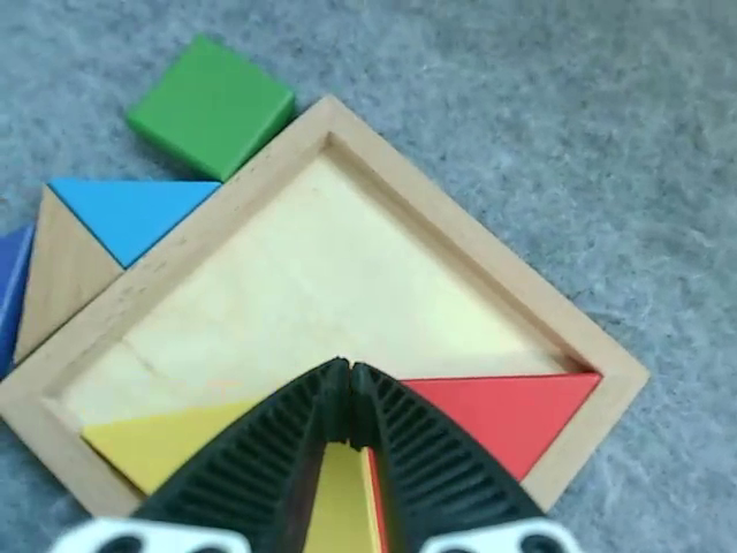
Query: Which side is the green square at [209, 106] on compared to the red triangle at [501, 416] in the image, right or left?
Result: Left
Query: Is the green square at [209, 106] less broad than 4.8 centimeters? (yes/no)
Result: Yes
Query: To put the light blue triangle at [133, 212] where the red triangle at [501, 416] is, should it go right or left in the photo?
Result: Right
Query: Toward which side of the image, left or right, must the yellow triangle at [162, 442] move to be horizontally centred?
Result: Right
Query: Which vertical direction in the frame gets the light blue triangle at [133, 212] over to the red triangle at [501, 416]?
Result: Down
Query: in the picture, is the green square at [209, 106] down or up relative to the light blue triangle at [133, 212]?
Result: Up
